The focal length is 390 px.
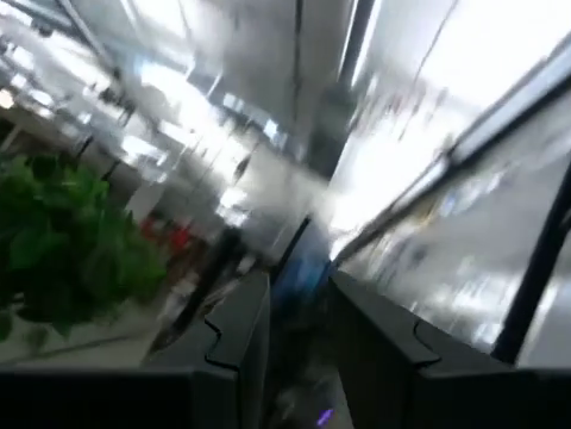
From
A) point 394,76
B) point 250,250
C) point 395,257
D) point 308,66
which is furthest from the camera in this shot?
point 395,257

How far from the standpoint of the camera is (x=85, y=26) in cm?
322.2

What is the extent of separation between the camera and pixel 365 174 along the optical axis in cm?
311.5

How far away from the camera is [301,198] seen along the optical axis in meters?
3.892

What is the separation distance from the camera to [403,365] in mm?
64

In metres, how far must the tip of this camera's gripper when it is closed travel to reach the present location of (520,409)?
0.073

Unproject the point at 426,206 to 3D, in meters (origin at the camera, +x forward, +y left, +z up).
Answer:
(2.829, -1.009, 0.055)

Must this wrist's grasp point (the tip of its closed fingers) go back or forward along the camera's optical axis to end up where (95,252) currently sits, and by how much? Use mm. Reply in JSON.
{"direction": "forward", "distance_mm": 217}

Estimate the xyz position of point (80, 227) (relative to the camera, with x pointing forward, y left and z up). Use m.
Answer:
(0.320, 0.176, -0.011)

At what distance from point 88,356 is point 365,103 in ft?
9.879

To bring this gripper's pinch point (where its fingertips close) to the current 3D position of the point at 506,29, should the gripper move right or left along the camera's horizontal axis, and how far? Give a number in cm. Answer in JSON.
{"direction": "right", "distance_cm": 93.8}

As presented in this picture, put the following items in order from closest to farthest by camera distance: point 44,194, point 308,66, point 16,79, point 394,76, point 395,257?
point 44,194
point 394,76
point 308,66
point 395,257
point 16,79

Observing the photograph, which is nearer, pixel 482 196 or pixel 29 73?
pixel 482 196

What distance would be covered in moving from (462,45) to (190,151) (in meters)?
2.614

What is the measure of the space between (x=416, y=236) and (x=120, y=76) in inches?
118.51

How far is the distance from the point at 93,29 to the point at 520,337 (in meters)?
3.745

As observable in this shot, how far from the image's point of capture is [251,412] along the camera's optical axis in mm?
74

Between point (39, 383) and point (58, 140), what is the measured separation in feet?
14.091

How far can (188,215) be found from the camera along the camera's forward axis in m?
3.817

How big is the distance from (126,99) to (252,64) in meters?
1.697

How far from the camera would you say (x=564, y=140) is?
1782mm

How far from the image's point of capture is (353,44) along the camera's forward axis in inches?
85.65

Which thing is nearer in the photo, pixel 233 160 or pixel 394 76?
pixel 394 76

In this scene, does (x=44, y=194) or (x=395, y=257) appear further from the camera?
(x=395, y=257)

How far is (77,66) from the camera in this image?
11.989ft

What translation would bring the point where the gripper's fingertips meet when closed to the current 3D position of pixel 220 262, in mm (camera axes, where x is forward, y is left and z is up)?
(1272, 240, -154)

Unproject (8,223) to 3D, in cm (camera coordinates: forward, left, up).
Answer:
(30.2, 22.7, -0.7)
